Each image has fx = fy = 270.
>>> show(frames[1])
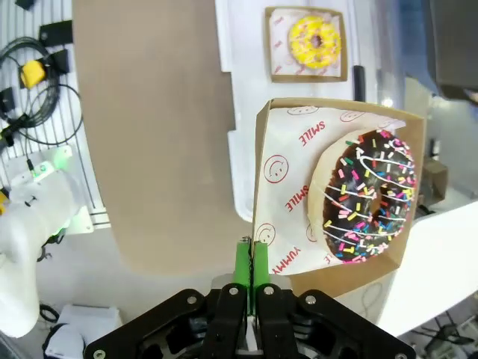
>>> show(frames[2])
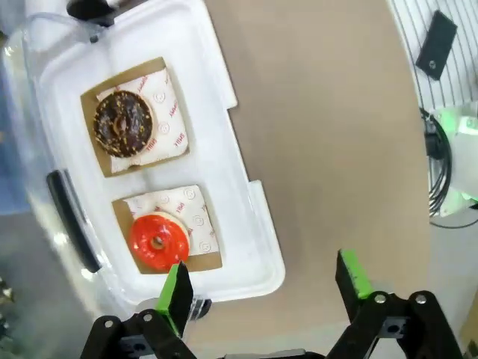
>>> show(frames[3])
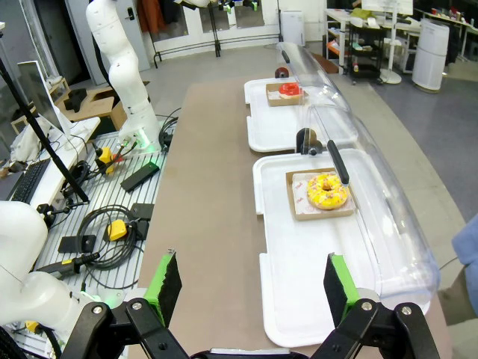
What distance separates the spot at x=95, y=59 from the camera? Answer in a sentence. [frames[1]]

The spot at x=95, y=59 appears at a camera distance of 38.5 centimetres.

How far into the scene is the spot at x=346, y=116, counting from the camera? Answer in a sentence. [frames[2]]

The distance from the camera to the spot at x=346, y=116 is 33.2 centimetres.

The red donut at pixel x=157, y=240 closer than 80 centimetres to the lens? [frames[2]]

yes

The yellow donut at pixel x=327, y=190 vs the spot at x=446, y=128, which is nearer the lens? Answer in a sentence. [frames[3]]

Measured from the camera, the closer of the yellow donut at pixel x=327, y=190 and the spot at x=446, y=128 is the yellow donut at pixel x=327, y=190.

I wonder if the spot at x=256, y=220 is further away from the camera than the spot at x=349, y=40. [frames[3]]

no

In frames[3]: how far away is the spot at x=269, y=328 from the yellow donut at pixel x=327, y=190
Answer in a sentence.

In the real scene, the yellow donut at pixel x=327, y=190 and the spot at x=269, y=328 are separated by 32.2 centimetres, point to point.

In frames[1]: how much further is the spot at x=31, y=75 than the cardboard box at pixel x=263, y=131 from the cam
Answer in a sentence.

The additional distance from the camera to the spot at x=31, y=75, beyond the cardboard box at pixel x=263, y=131, is 30.8 centimetres.

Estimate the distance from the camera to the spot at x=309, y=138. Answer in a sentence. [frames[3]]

The distance from the camera to the spot at x=309, y=138 is 65.1 centimetres.

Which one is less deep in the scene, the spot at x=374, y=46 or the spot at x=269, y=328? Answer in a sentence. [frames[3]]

The nearer to the camera, of the spot at x=374, y=46 and the spot at x=269, y=328, is the spot at x=269, y=328.

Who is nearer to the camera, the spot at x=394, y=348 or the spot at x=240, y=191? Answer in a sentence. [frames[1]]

When the spot at x=394, y=348 and the spot at x=240, y=191 are compared by distance to the camera, the closer is the spot at x=394, y=348.

